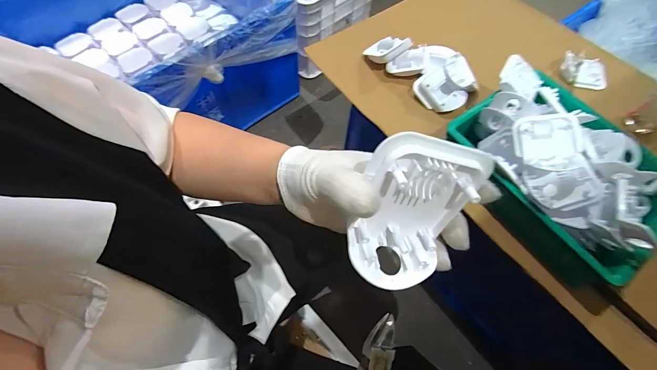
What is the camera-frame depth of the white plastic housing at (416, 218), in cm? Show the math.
Edges: (442, 140), (377, 287)
Actual size across the line of sight ~ 10.7 cm
Size in the image = sqrt((442 - 377)**2 + (287 - 140)**2) = 161 px
Focal length ~ 300 px
Distance from the camera = focal length * actual size / size in the image = 300 * 10.7 / 161 = 19.9 cm
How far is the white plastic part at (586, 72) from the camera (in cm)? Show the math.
Edges: (559, 67), (607, 84)
Actual size across the line of sight ~ 11.5 cm
Size in the image = sqrt((607 - 559)**2 + (84 - 67)**2) = 51 px
Distance from the camera = focal length * actual size / size in the image = 300 * 11.5 / 51 = 67.6 cm
